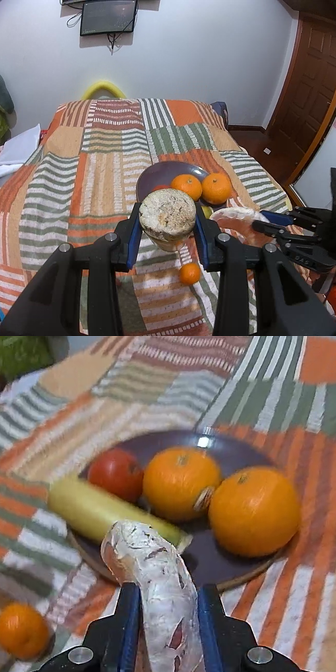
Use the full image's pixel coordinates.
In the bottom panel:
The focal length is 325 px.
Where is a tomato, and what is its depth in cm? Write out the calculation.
Pixel: (115, 473)
Opposite edges: (93, 459), (142, 484)
Size in pixels = sqrt((142 - 93)**2 + (484 - 459)**2) = 55 px
Actual size ~ 4.7 cm
Distance from the camera = focal length * actual size / size in pixels = 325 * 4.7 / 55 = 27.8 cm
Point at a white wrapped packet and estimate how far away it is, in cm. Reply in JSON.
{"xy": [169, 614], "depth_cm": 10.6}
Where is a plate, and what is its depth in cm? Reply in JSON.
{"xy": [230, 569], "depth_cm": 22.4}
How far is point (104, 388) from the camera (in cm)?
46.7
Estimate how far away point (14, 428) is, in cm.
40.9
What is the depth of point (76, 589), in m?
0.233
